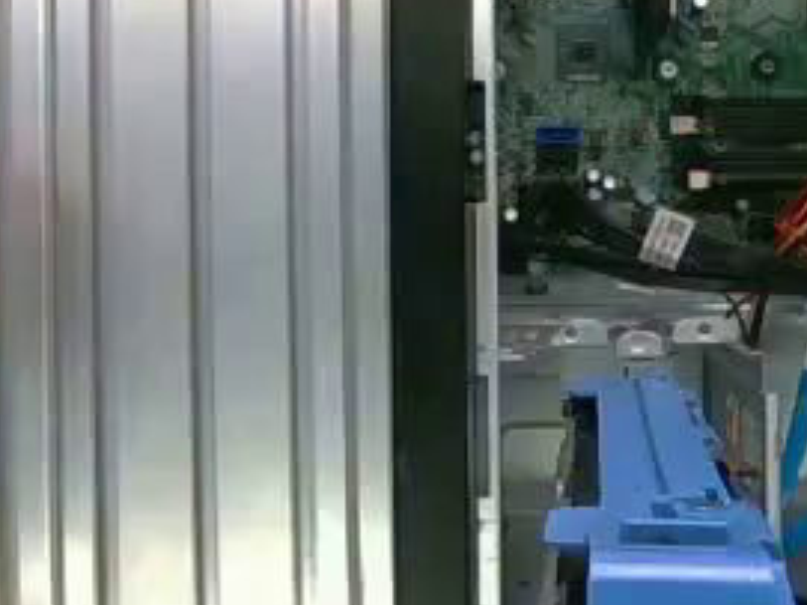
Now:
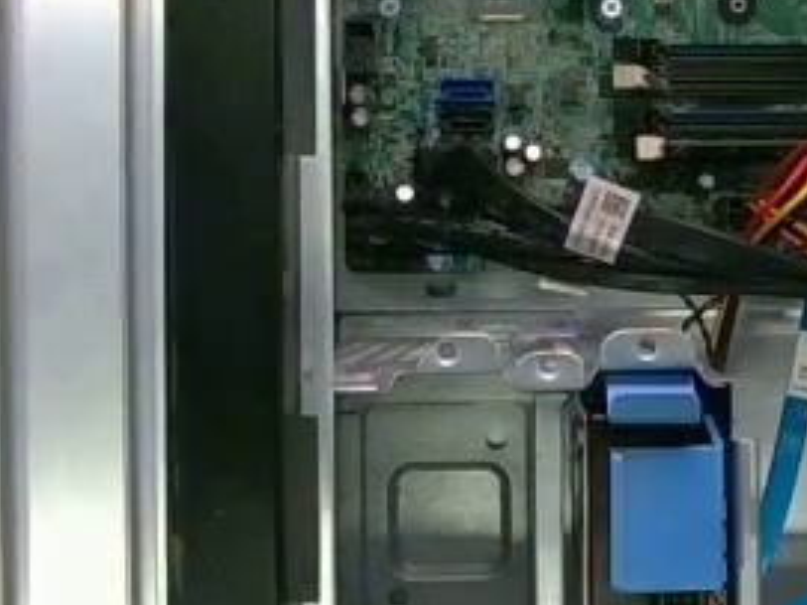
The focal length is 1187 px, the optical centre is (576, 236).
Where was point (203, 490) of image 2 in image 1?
[417, 422]
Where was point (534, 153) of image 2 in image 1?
[610, 183]
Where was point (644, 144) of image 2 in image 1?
[695, 177]
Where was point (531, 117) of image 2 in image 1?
[606, 155]
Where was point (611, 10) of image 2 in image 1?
[668, 71]
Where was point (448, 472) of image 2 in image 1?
[540, 430]
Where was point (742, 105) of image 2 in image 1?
[770, 146]
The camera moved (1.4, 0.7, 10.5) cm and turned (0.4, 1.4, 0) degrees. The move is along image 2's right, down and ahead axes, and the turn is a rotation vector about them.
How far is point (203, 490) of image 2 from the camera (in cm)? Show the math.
Match in image 1: (417, 422)
Lens distortion: small
Without the rotation = (417, 422) rotated by (-0.4, -1.4, 0) degrees = (387, 431)
Disparity in x = 387 - 203 = 184 px
Pixels from centre = 387 - 576 = -189 px
Depth = (focal length * move right - pixels from centre * move ahead) / disparity = (1187 * 1.4 - (-189) * 10.5) / 184 = (1661.8 - (-1984.5)) / 184 = 3646.3 / 184 = 19.8 cm
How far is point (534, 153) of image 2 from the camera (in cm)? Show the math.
Match in image 1: (610, 183)
Lens distortion: small
Without the rotation = (610, 183) rotated by (-0.4, -1.4, 0) degrees = (581, 191)
Disparity in x = 581 - 534 = 47 px
Pixels from centre = 581 - 576 = 5 px
Depth = (focal length * move right - pixels from centre * move ahead) / disparity = (1187 * 1.4 - 5 * 10.5) / 47 = (1661.8 - 52.5) / 47 = 1609.3 / 47 = 34.2 cm
